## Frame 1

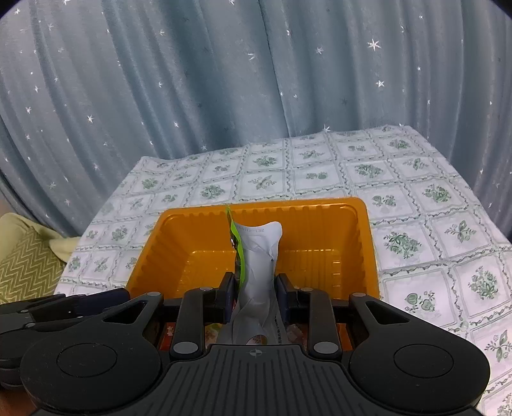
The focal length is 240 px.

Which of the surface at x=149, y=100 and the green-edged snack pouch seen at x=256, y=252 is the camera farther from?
the surface at x=149, y=100

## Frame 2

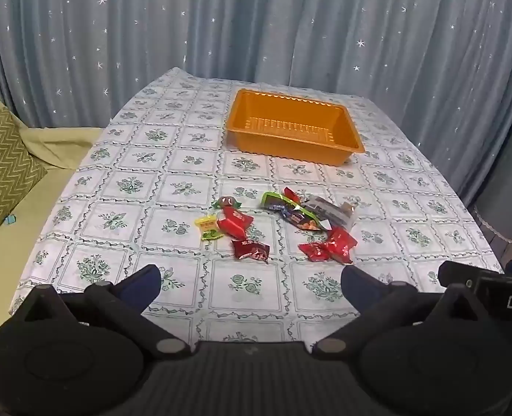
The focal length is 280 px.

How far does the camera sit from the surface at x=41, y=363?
4.2cm

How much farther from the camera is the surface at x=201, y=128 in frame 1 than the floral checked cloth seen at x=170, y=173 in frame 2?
16.5cm

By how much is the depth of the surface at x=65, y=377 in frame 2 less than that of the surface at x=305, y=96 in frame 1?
48.8cm

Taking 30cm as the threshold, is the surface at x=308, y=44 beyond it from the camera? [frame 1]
yes

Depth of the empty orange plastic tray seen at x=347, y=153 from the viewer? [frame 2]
51.8cm

